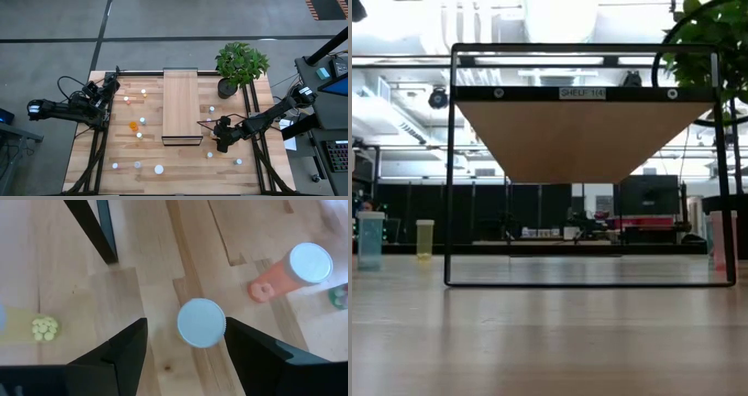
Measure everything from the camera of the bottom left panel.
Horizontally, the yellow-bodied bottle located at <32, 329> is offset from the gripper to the left.
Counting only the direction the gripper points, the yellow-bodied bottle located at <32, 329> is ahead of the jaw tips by one inch.
